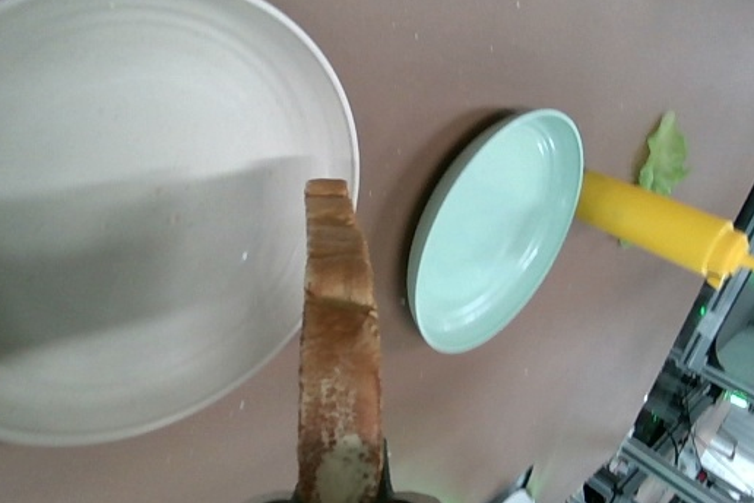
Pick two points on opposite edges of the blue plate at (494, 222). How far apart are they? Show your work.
Real span ≈ 19.7 cm
Edges: (430, 343), (555, 112)
Apparent span = √((555 - 430)² + (343 - 112)²) = 263 px
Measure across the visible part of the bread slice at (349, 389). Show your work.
Real span ≈ 1.6 cm
Edges: (300, 389), (379, 389)
Apparent span = 379 - 300 = 79 px
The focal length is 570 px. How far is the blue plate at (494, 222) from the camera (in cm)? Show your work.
Depth = focal length · real span / apparent span = 570 · 19.7 / 263 = 42.7 cm
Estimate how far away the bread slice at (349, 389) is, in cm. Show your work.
Depth = focal length · real span / apparent span = 570 · 1.6 / 79 = 11.5 cm
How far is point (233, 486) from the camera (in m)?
0.377
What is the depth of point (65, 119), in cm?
20.4
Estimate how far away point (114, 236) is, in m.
0.237
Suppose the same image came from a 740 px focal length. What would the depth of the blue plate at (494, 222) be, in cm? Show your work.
Depth = focal length · real span / apparent span = 740 · 19.7 / 263 = 55.4 cm
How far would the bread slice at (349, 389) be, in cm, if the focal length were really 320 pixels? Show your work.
Depth = focal length · real span / apparent span = 320 · 1.6 / 79 = 6.5 cm
